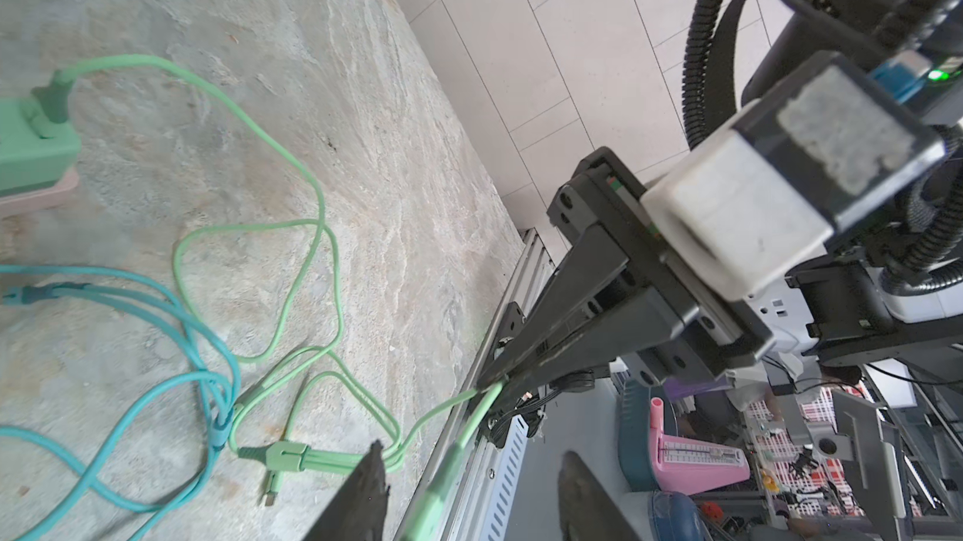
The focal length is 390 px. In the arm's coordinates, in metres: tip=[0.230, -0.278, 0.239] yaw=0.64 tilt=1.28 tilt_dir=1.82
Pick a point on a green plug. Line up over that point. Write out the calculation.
Green plug: pixel (10, 144)
Going straight down, the gripper lands at: (139, 507)
Gap right in the image ≈ -0.115 m
Gap up in the image ≈ 0.110 m
Image right, in the arm's axes = (cos(yaw), sin(yaw)) = (cos(0.64), sin(0.64)) = (0.802, 0.597)
Image up, in the arm's axes = (-sin(yaw), cos(yaw)) = (-0.597, 0.802)
Move = gap right · image right + gap up · image up = -0.115 · (0.802, 0.597) + 0.110 · (-0.597, 0.802) = (-0.158, 0.020) m
Goal = tip + move = (0.230, -0.278) + (-0.158, 0.020) = (0.072, -0.258) m
Distance to move = √((-0.158)² + 0.020²) = 0.159 m
Lined up before moving (within 0.02 m)? 0.159 ≥ 0.02, so no
